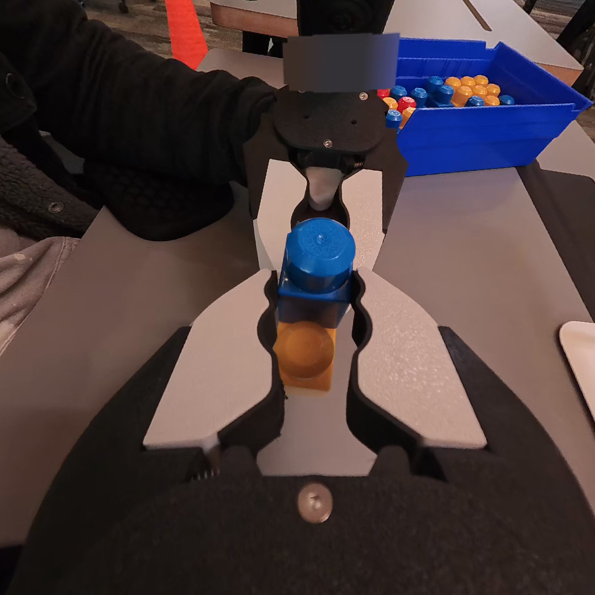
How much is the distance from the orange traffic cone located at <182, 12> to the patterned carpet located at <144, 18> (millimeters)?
Best guess: 1121 mm.
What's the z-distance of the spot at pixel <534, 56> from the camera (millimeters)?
That's 579 mm.
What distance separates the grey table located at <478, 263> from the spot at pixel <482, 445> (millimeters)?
I get 345 mm.
